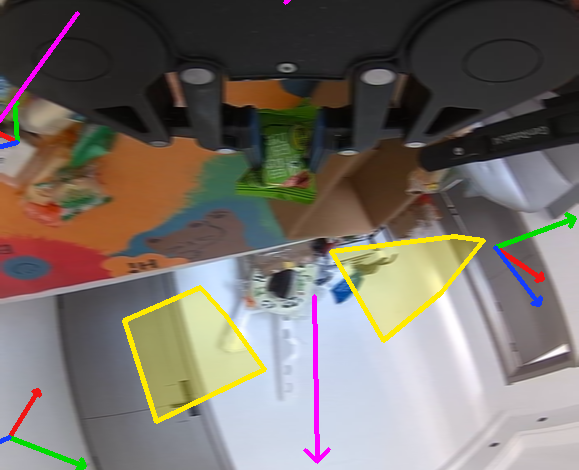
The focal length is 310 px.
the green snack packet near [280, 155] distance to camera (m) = 0.13
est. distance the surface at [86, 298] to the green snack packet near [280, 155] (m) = 2.05
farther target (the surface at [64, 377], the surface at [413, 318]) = surface at [413, 318]
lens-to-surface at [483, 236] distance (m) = 2.44
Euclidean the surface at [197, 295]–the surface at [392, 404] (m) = 1.58
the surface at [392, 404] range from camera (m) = 1.91
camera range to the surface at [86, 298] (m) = 1.65
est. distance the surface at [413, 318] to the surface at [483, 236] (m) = 1.03
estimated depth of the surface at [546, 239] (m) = 1.73
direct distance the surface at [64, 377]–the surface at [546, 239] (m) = 3.39
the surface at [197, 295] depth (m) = 1.90
